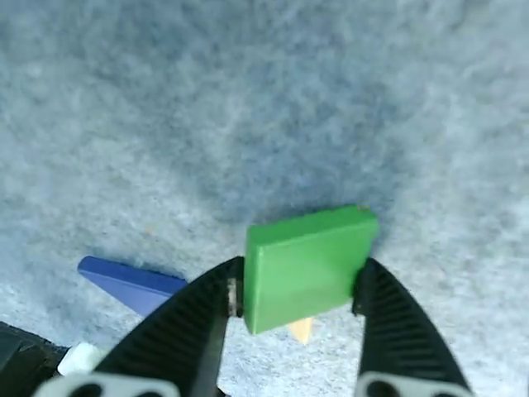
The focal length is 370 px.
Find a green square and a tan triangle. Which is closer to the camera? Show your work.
Green square: pixel (303, 260), depth ≈ 9.9 cm
Tan triangle: pixel (300, 328), depth ≈ 16.0 cm
Comparison: 9.9 < 16.0
Closer: green square
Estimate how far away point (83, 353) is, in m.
0.233
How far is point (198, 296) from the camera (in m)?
0.101
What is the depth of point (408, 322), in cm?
9.2
